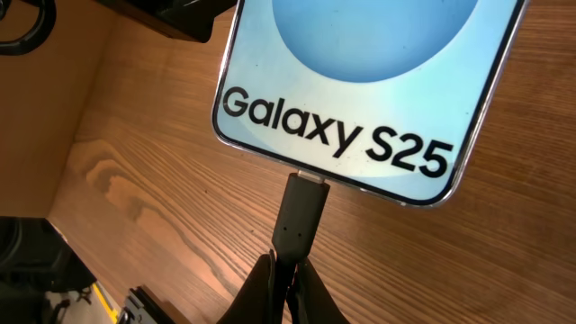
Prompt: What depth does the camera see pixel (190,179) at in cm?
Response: 45.9 centimetres

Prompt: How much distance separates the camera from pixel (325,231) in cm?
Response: 33.0 centimetres

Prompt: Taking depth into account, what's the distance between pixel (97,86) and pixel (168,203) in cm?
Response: 39.9 centimetres

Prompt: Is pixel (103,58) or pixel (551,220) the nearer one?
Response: pixel (551,220)

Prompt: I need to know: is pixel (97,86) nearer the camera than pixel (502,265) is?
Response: no

